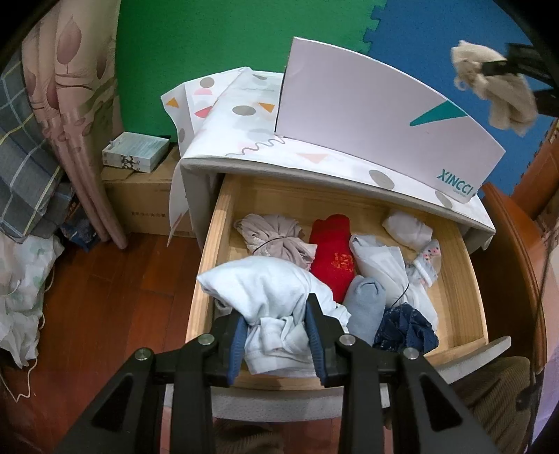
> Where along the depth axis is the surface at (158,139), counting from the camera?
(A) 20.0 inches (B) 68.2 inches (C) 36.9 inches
A
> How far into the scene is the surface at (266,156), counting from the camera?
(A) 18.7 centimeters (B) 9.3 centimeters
A
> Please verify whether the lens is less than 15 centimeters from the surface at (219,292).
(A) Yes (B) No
A
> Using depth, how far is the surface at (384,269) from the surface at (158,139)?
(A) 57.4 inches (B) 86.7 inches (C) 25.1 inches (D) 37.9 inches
C
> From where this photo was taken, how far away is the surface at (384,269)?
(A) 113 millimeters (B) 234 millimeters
B
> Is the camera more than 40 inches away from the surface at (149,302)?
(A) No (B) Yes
A
